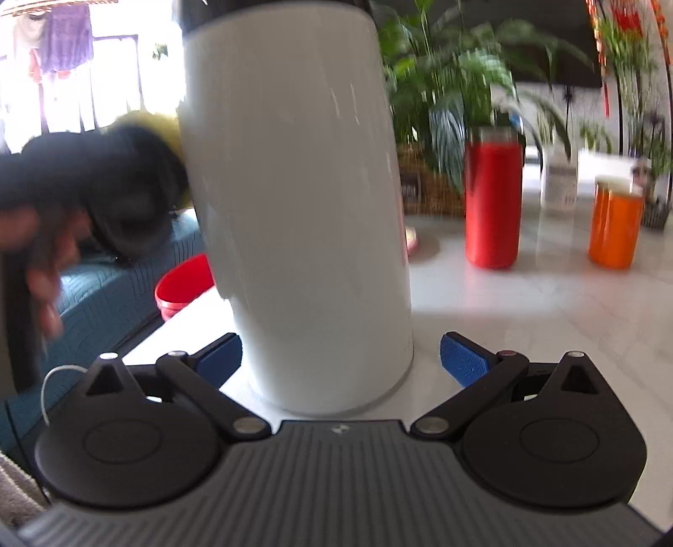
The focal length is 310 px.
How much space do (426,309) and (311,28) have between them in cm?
26.3

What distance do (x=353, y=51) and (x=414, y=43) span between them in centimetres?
44.2

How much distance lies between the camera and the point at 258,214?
124 mm

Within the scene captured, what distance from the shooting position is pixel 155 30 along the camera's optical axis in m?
2.59

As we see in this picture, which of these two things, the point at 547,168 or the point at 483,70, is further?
the point at 547,168

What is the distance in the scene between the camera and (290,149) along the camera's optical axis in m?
0.11

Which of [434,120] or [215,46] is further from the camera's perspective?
[434,120]

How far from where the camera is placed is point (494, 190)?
11.78 inches

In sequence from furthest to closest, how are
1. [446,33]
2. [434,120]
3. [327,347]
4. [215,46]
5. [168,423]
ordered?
[446,33], [434,120], [327,347], [215,46], [168,423]

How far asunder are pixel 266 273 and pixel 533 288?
293 mm

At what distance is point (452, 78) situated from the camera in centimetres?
37.6

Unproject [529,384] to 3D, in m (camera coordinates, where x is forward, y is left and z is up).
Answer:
(0.078, -0.057, -0.037)

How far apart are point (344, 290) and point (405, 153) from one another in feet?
1.27

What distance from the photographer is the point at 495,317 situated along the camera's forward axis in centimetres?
27.1

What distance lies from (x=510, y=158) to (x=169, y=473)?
1.144 ft

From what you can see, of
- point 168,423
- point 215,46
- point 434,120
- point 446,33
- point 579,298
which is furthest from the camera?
point 446,33

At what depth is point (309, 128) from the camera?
0.372 ft

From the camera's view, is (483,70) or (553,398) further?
(483,70)

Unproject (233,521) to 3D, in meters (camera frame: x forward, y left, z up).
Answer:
(0.032, 0.016, -0.038)

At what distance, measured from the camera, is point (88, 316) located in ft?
1.67

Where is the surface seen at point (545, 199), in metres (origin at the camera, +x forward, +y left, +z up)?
(0.483, -0.375, 0.115)

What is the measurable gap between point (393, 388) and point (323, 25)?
22.7 centimetres

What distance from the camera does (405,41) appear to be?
0.46m
